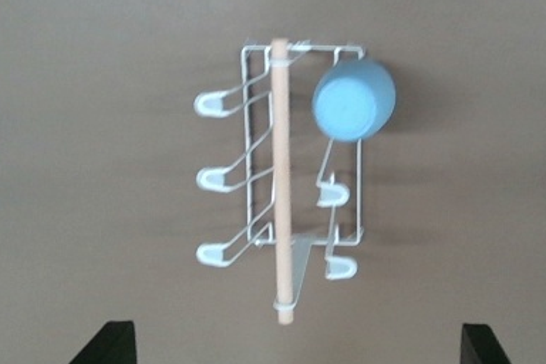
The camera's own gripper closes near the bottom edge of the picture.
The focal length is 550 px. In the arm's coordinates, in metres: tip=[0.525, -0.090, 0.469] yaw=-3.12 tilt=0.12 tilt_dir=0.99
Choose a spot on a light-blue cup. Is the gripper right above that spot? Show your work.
Light-blue cup: at (354, 93)
Going straight down, the gripper lands at: (351, 126)
Error right in the picture ≈ 0.009 m
Error up in the picture ≈ 0.052 m
Picture right, in the arm's axes = (cos(yaw), sin(yaw)) = (cos(-3.12), sin(-3.12)) = (-1.000, -0.022)
Picture up, in the arm's axes = (-sin(yaw), cos(yaw)) = (0.022, -1.000)
Move = error right · picture right + error up · picture up = 0.009 · (-1.000, -0.022) + 0.052 · (0.022, -1.000) = (-0.008, -0.052) m
Goal = tip + move = (0.525, -0.090) + (-0.008, -0.052) = (0.517, -0.142) m
Length of the move = √((-0.008)² + (-0.052)²) = 0.053 m
Lined up (within 0.02 m)? 0.053 ≥ 0.02, so no
